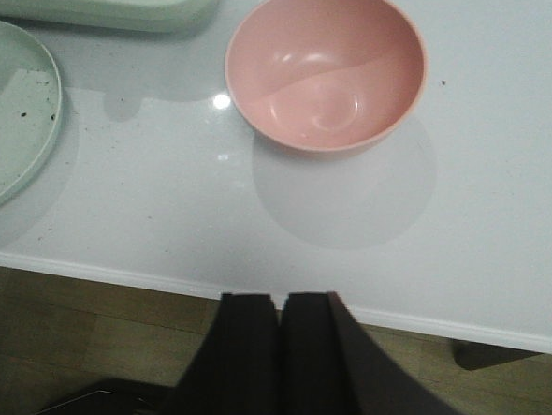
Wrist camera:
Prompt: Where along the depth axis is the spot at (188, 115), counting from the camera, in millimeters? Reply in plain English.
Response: Along the camera's viewing axis, the spot at (188, 115) is 370 mm out.

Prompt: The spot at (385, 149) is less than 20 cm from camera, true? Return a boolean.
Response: false

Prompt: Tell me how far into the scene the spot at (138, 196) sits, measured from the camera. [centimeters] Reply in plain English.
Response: The z-distance from the camera to the spot at (138, 196) is 34.8 cm.

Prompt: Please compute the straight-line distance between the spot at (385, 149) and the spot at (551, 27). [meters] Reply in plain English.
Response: The segment joining the spot at (385, 149) and the spot at (551, 27) has a length of 0.178 m.

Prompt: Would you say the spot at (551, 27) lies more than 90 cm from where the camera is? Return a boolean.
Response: false

